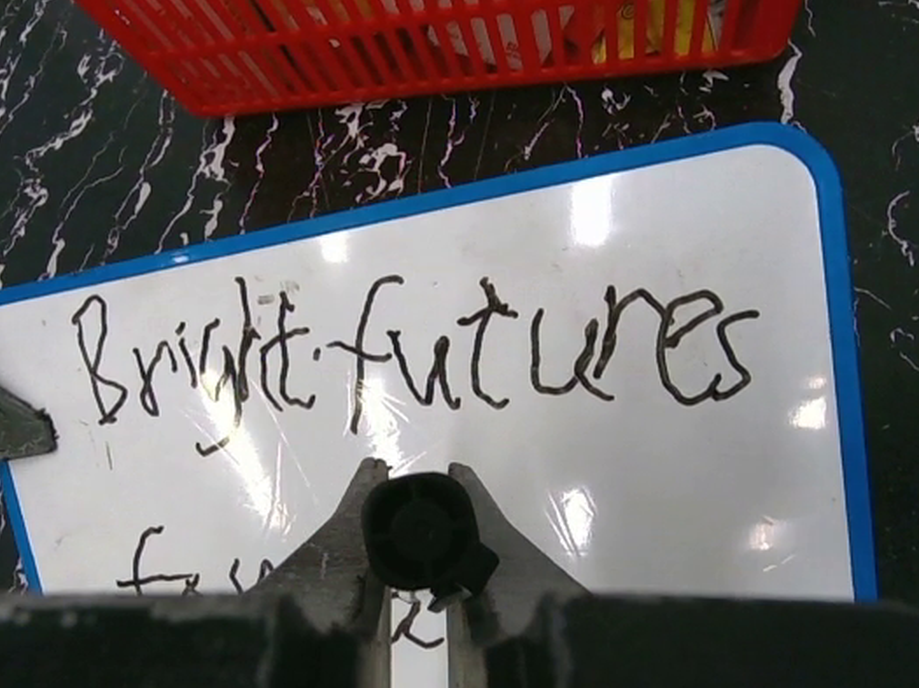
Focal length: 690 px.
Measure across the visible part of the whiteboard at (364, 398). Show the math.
True size ~ 26.5 cm
Opposite edges: (56, 425), (855, 357)
Size in the image = sqrt((855 - 56)**2 + (425 - 357)**2) = 802 px
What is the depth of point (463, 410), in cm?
21.1
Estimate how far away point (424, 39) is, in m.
0.377
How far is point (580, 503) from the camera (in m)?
0.206
